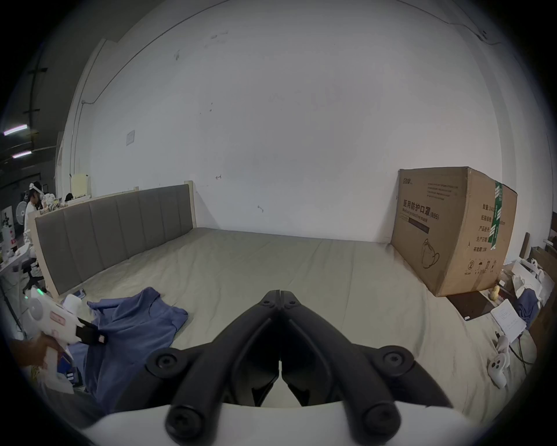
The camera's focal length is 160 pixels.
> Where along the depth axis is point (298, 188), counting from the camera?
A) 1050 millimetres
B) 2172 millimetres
A)
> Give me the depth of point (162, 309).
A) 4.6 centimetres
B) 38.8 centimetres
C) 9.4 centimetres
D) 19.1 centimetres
B)
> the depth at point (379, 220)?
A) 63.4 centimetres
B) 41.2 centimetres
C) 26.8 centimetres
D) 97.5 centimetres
D)
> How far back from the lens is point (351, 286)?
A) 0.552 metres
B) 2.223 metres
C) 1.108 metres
A)
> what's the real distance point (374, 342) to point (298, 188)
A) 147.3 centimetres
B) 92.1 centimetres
B)
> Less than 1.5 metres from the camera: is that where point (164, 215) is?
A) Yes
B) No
A)
